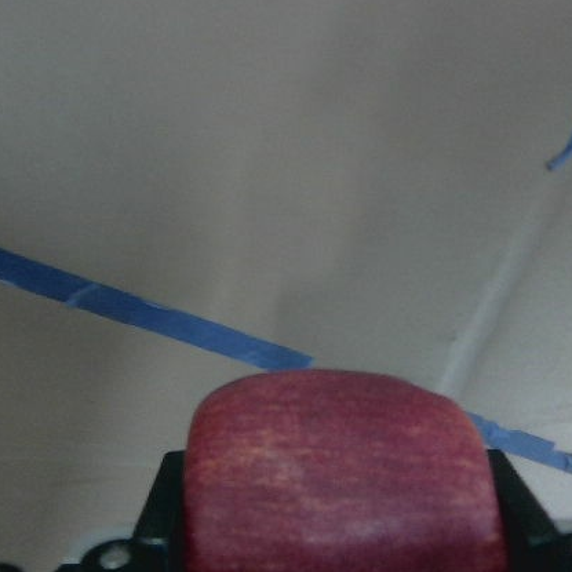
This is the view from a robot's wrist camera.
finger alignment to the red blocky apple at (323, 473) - Left: 0.2 in and up: 0.6 in.
